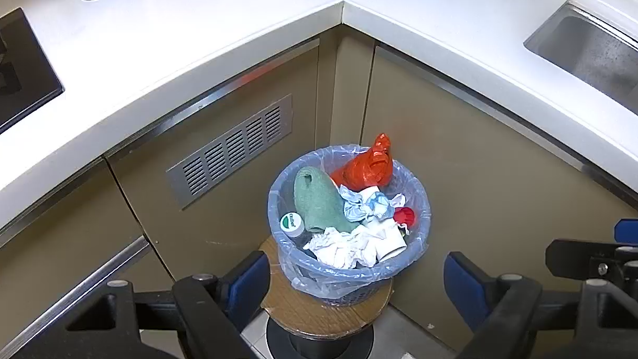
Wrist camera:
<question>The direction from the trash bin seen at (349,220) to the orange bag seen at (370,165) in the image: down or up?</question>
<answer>up</answer>
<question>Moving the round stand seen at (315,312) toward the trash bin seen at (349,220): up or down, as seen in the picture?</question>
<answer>up</answer>
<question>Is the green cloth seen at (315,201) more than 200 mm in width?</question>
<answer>nope</answer>
